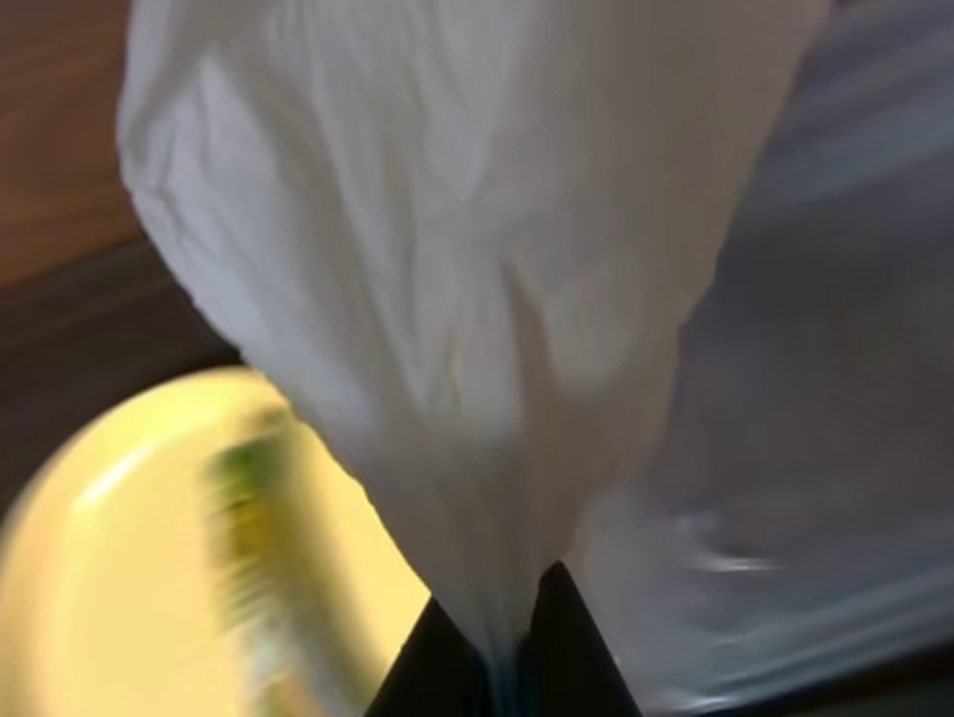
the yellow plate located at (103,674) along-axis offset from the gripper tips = 5.9 in
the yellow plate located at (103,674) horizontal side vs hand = Left
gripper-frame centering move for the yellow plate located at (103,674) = Left 5.7 in / down 6.7 in
